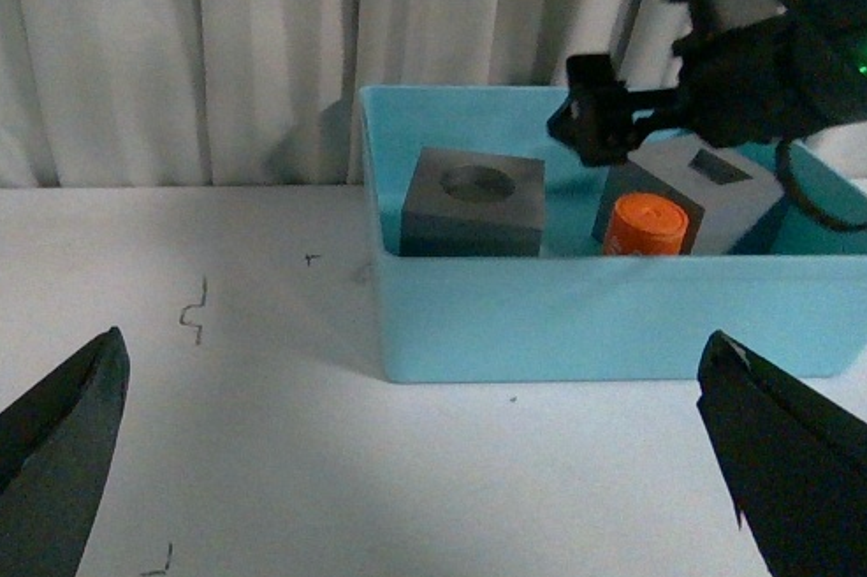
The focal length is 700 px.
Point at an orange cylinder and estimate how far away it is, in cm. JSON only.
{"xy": [646, 220], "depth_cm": 44.9}
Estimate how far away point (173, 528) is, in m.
0.35
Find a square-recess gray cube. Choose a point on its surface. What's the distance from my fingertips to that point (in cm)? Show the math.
Where the fingertips would meet: at (396, 339), depth ≈ 10.2 cm
Square-recess gray cube: at (473, 203), depth ≈ 45.7 cm
Forward = object depth − fingertip depth = 45.7 − 10.2 = 35.5 cm
Right of the fingertips ≈ 8.1 cm
Down from the fingertips ≈ -1.4 cm
Total distance = √(forward² + right² + down²) = √(35.5² + 8.1² + (-1.4)²) = 36.4 cm
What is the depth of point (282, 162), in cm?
62.3
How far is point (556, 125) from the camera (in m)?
0.41
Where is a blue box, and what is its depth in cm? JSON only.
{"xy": [568, 314], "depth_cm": 40.1}
